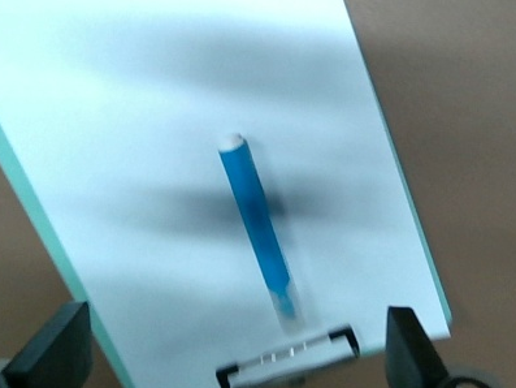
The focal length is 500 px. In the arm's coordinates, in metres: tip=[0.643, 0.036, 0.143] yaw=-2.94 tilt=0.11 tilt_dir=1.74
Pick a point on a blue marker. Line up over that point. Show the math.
Blue marker: at (237, 158)
Going straight down, the gripper lands at: (255, 188)
Gap right in the image ≈ -0.010 m
Gap up in the image ≈ 0.018 m
Image right, in the arm's axes = (cos(yaw), sin(yaw)) = (cos(-2.94), sin(-2.94)) = (-0.980, -0.200)
Image up, in the arm's axes = (-sin(yaw), cos(yaw)) = (0.200, -0.980)
Move = gap right × image right + gap up × image up = -0.010 × (-0.980, -0.200) + 0.018 × (0.200, -0.980) = (0.013, -0.016) m
Goal = tip + move = (0.643, 0.036) + (0.013, -0.016) = (0.656, 0.020) m
Distance to move = √(0.013² + (-0.016)²) = 0.021 m
Lined up before moving (within 0.02 m)? 0.021 ≥ 0.02, so no
